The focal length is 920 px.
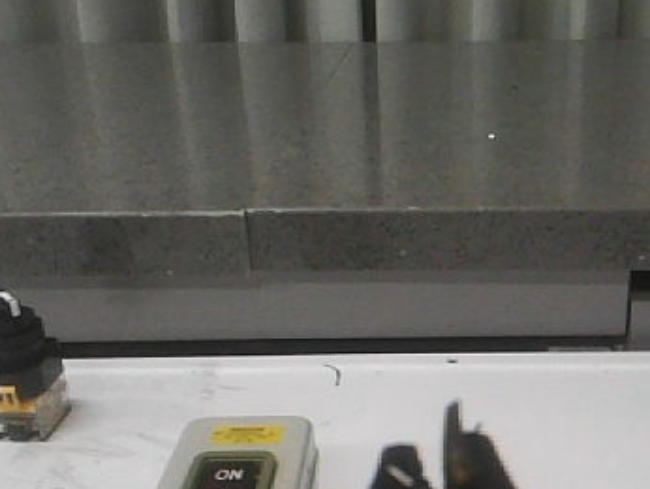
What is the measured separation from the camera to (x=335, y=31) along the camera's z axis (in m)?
1.11

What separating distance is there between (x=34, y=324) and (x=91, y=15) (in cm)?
72.1

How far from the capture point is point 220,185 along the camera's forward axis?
576mm

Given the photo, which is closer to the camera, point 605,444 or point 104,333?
point 605,444

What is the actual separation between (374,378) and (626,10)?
2.431ft

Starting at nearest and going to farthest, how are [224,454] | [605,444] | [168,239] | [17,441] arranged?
[224,454] → [605,444] → [17,441] → [168,239]

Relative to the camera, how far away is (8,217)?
54.4cm

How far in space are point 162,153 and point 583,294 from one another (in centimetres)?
30.3

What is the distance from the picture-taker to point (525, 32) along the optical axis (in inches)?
43.30

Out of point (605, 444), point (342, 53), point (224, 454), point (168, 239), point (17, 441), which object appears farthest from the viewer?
point (342, 53)

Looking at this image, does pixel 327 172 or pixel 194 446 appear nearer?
pixel 194 446

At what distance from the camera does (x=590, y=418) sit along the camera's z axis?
47.5 cm

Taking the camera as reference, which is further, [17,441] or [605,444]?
[17,441]

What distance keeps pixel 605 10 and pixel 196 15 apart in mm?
483

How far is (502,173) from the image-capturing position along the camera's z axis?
0.57m

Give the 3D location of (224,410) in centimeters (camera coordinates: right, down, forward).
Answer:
(-5.4, 9.0, 50.7)

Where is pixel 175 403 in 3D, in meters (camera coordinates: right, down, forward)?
(-0.081, 0.087, 0.520)

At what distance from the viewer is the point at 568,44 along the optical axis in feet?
3.38

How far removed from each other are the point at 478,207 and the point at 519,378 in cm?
10.0

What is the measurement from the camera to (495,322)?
55.4 centimetres

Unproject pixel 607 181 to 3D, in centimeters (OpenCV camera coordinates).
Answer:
(17.1, -3.8, 54.7)

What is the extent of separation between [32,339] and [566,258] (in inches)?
11.28

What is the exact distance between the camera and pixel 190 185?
57.9cm
